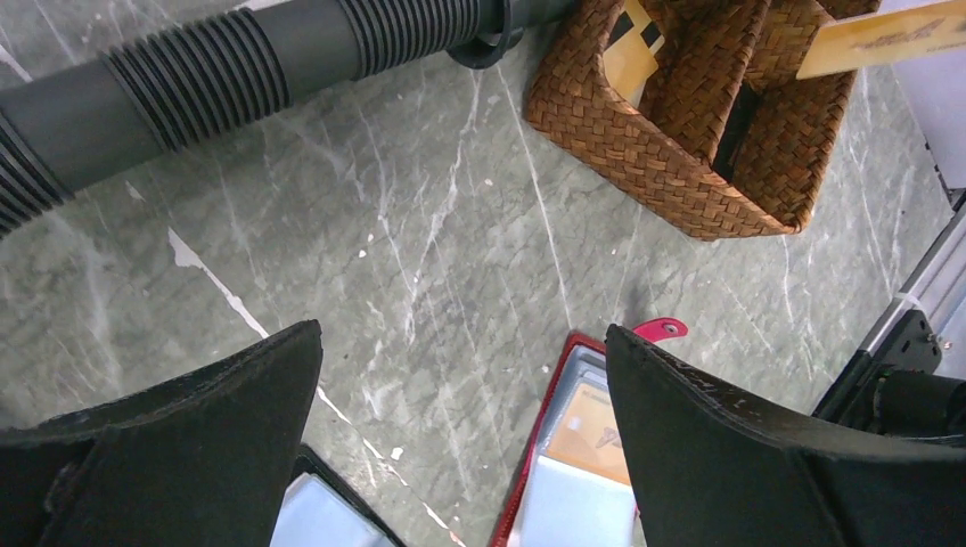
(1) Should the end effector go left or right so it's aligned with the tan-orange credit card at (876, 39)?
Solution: right
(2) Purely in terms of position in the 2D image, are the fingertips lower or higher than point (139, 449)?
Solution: higher
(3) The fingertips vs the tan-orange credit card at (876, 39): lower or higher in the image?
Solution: lower
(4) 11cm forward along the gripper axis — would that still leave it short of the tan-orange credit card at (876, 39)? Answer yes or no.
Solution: yes
